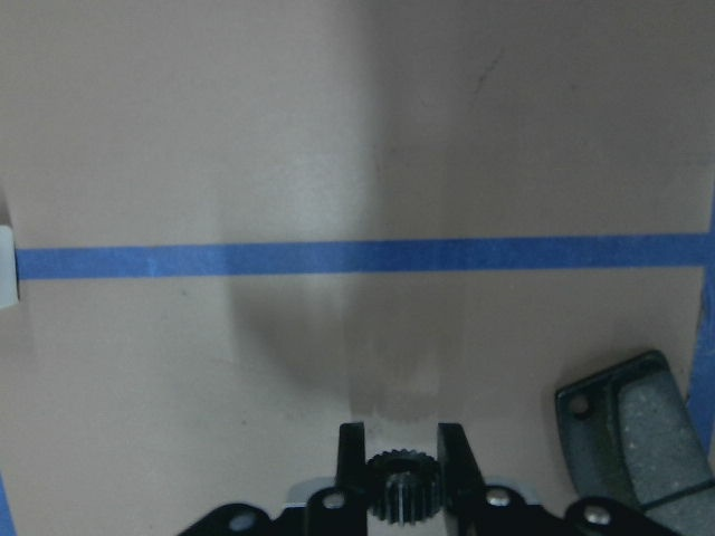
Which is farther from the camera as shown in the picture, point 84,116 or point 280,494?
point 280,494

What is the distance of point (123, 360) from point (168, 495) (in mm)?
52

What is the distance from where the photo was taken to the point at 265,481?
17.8cm

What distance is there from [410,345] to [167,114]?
0.326ft

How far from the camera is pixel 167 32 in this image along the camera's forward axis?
142mm

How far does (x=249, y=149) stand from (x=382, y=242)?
4.7cm

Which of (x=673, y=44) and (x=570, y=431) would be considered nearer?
(x=673, y=44)

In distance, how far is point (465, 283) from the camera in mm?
157

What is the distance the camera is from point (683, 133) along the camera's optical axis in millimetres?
143

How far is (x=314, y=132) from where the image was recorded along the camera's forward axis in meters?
0.15

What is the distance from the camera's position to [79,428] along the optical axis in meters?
0.18

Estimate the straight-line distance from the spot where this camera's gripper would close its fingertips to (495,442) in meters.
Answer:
0.03

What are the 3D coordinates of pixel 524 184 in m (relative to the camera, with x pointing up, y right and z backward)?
(0.024, 0.047, -0.148)

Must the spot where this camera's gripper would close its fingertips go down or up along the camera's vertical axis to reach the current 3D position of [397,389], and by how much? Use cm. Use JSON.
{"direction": "up", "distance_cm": 1.9}

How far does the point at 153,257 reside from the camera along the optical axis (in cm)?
15.9

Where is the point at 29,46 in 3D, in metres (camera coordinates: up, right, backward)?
(0.063, -0.093, -0.144)

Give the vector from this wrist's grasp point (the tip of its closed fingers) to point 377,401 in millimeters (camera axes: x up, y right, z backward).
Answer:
(15, -7, -8)

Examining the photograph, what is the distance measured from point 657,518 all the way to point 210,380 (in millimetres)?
150

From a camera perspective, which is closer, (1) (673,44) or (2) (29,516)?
(1) (673,44)

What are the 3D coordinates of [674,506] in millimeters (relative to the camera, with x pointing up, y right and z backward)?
(-75, 99, -162)

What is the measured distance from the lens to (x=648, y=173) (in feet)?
0.48

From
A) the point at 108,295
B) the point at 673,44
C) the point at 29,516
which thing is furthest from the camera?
the point at 29,516

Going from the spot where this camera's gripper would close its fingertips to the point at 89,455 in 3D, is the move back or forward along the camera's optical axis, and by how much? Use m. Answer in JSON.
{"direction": "forward", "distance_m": 0.019}

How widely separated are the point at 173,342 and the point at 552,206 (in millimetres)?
124

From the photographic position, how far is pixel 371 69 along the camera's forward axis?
0.14m

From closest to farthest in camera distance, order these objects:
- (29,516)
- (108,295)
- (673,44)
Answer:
1. (673,44)
2. (108,295)
3. (29,516)

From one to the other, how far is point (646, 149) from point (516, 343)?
67mm
